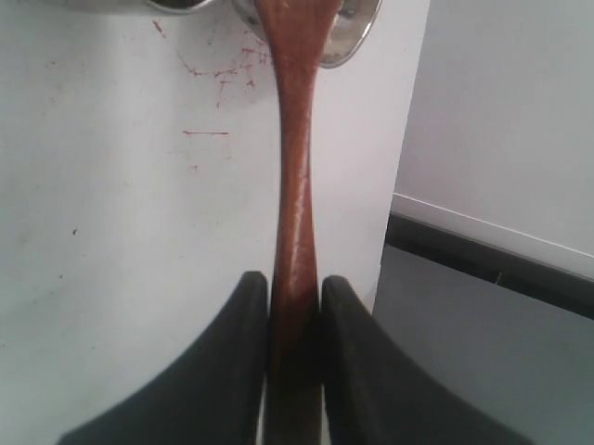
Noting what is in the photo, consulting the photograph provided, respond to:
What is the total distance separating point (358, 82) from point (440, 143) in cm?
61.0

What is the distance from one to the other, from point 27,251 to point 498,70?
93.9 centimetres

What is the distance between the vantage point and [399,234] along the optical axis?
3.968ft

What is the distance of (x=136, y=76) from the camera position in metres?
0.246

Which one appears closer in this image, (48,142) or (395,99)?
(48,142)

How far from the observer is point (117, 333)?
282 millimetres

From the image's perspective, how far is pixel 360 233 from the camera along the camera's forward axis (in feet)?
2.081

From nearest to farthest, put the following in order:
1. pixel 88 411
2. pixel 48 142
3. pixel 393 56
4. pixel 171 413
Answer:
1. pixel 171 413
2. pixel 48 142
3. pixel 88 411
4. pixel 393 56

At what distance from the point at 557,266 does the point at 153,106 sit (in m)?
1.054

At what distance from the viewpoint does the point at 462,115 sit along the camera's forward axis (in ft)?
3.291

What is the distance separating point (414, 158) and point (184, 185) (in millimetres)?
878

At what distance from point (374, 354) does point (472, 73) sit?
3.255 feet

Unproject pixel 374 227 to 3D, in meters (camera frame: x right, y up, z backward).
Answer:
(0.117, -0.039, -0.682)

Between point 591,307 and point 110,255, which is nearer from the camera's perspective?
point 110,255

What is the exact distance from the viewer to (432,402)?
0.218ft

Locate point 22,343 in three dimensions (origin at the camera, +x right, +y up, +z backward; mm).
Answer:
(-135, -71, -229)

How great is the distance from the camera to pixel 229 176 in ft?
1.114

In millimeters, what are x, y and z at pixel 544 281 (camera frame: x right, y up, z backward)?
(577, -186, -1073)

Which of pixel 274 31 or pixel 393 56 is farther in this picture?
pixel 393 56

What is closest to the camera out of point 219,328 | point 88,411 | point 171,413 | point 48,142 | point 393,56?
point 171,413

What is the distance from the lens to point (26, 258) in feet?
0.719

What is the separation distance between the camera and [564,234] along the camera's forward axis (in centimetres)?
101.0

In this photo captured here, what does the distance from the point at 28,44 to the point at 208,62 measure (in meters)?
0.113
